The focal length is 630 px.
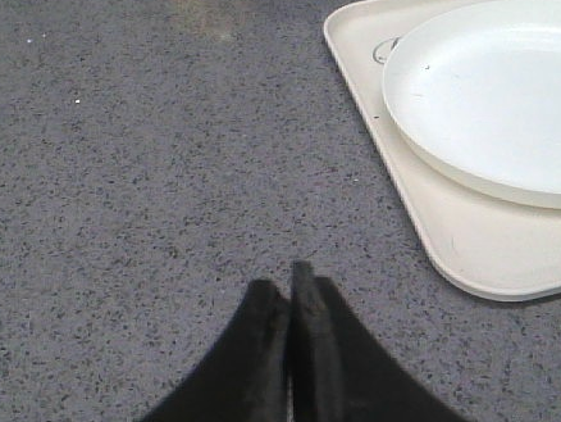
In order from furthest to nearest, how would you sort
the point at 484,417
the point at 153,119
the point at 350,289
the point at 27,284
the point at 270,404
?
the point at 153,119 → the point at 27,284 → the point at 350,289 → the point at 484,417 → the point at 270,404

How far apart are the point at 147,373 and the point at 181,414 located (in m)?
0.21

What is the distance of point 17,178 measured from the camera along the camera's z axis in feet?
1.22

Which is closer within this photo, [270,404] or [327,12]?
[270,404]

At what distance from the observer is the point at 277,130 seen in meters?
0.38

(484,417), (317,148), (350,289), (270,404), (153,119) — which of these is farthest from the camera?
(153,119)

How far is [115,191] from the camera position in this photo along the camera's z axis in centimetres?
35.6

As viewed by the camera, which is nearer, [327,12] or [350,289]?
[350,289]

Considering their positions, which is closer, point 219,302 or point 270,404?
point 270,404

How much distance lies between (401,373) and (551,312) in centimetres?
21.4

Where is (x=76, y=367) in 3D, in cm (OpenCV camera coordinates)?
(-8.9, 6.8, 28.0)

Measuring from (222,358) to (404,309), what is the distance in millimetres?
202

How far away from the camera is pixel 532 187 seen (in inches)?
11.80

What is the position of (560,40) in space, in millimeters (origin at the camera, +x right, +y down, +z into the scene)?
(181, -110, 402)

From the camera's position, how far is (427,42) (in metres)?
0.40

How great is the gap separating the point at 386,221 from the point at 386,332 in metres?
0.07

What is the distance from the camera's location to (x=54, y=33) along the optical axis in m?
0.49

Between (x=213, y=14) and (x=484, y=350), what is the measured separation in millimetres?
336

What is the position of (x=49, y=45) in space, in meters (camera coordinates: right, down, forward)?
(-0.177, -0.127, 0.480)

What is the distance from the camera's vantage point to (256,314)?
104mm

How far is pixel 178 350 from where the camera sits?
280 millimetres

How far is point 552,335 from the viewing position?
0.27 meters

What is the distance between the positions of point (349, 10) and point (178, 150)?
0.563ft
